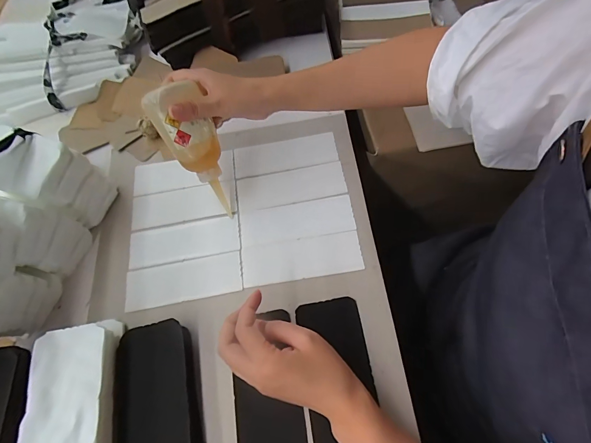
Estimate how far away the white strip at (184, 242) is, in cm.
45.1
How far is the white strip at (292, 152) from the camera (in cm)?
49.6
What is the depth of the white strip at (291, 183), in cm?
47.3
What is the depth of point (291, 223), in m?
0.45
